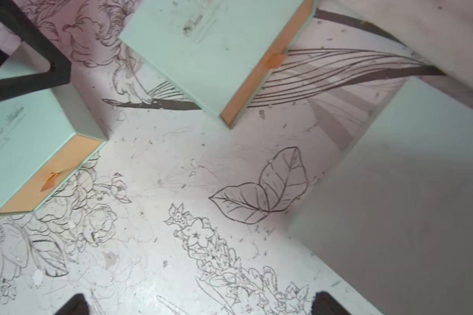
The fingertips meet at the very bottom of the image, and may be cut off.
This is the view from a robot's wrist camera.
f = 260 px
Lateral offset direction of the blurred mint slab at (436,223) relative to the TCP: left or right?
Right.
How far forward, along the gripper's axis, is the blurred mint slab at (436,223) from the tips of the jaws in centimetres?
Roughly 2.9 cm.
